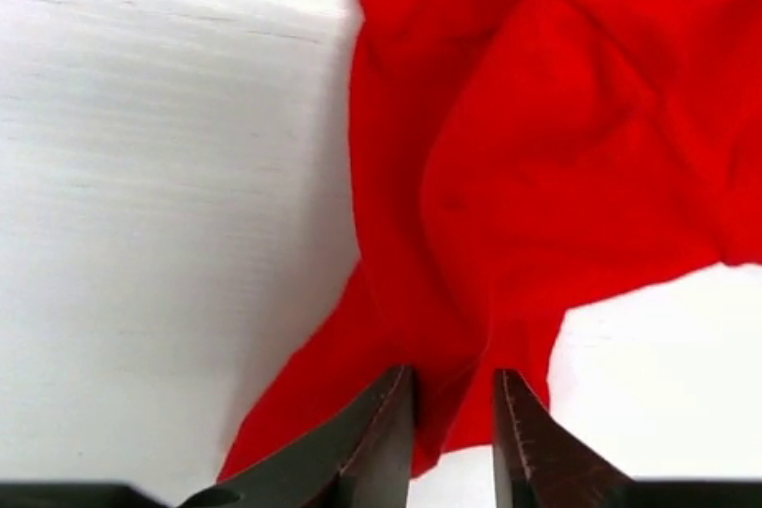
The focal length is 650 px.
### Gripper pointing at the red cloth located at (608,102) with under 0.8 inches of offset from its axis? Return JSON.
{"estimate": false}

### How far is the red cloth from me, looking through this camera? Use inches. Return JSON.
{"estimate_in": 7.0}

